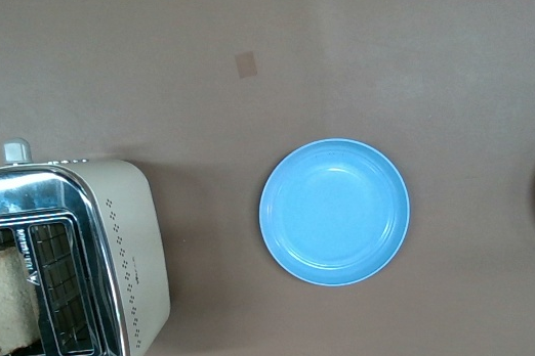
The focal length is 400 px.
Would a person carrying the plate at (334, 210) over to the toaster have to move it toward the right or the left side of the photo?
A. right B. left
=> B
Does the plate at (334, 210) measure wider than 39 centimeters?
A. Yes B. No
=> B
